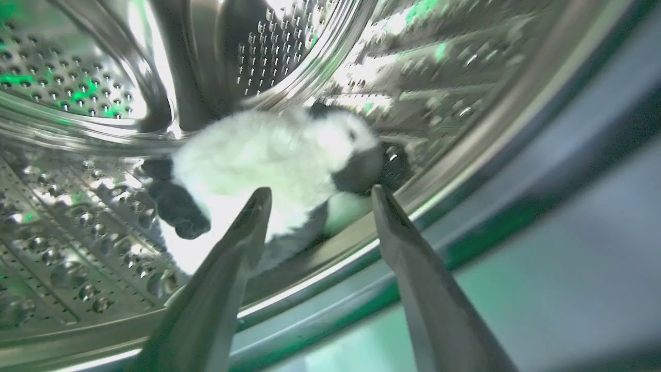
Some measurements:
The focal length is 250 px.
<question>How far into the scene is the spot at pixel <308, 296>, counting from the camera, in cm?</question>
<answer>12.0</answer>
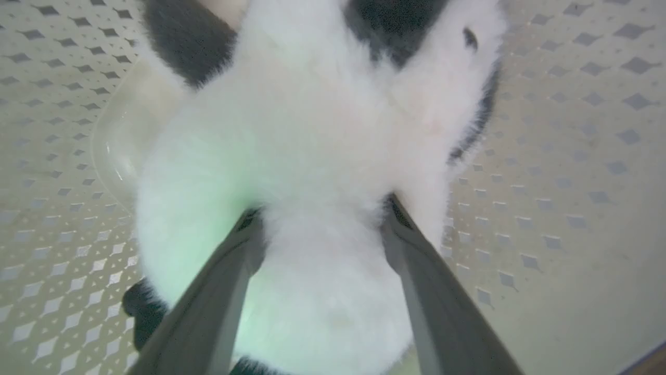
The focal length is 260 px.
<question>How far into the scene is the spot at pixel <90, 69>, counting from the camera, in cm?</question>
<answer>14.4</answer>
